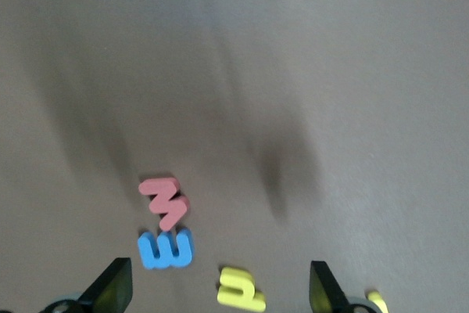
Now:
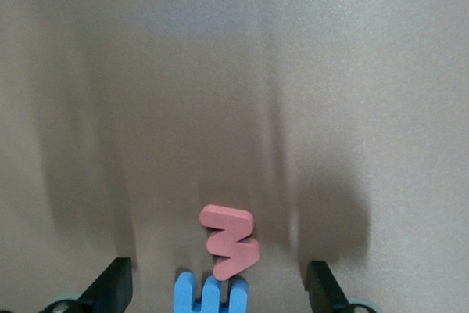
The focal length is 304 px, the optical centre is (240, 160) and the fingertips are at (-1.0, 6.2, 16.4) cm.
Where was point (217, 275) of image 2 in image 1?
[163, 228]
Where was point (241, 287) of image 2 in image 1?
[183, 233]
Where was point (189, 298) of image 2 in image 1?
[150, 250]
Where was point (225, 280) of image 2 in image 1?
[170, 230]
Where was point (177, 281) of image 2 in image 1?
[138, 238]
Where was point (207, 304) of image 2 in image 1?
[163, 251]
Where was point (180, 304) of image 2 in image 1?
[146, 255]
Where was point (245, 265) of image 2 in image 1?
[179, 216]
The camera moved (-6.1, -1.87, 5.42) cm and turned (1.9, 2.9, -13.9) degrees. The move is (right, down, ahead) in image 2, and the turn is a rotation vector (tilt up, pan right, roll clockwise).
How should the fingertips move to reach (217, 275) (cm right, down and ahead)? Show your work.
In image 1: (163, 228)
Lens distortion: small
With the camera's turn undone = (163, 228) rotated by (-1.9, -2.9, 13.9) degrees = (130, 217)
Disparity in x = 130 - 217 = -87 px
Pixels from centre = 130 - 240 = -110 px
Depth = (focal length * move right - pixels from centre * move ahead) / disparity = (304 * (-6.1) - (-110) * 5.42) / (-87) = (-1854.4 - (-596.2)) / (-87) = -1258.2 / (-87) = 14.5 cm
Right of the camera = (x - centre x) * depth / focal length = (217 - 240) * 14.5 / 304 = -1.1 cm
Down from the camera = (y - centre y) * depth / focal length = (275 - 160) * 14.5 / 304 = 5.5 cm
From the fingertips = (right, down, depth) - fingertips = (-1.1, 5.5, 14.5) - (-1.0, 6.2, 16.4) = (-0.1, -0.7, -1.9) cm
Between the fingers? yes
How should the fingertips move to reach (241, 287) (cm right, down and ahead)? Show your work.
In image 1: (183, 233)
Lens distortion: small
With the camera's turn undone = (183, 233) rotated by (-1.9, -2.9, 13.9) degrees = (149, 227)
Disparity in x = 149 - 241 = -92 px
Pixels from centre = 149 - 240 = -91 px
Depth = (focal length * move right - pixels from centre * move ahead) / disparity = (304 * (-6.1) - (-91) * 5.42) / (-92) = (-1854.4 - (-493.22)) / (-92) = -1361.18 / (-92) = 14.8 cm
Right of the camera = (x - centre x) * depth / focal length = (241 - 240) * 14.8 / 304 = 0.0 cm
Down from the camera = (y - centre y) * depth / focal length = (287 - 160) * 14.8 / 304 = 6.2 cm
From the fingertips = (right, down, depth) - fingertips = (0.0, 6.2, 14.8) - (-1.0, 6.2, 16.4) = (1.0, 0.0, -1.6) cm
Between the fingers? yes
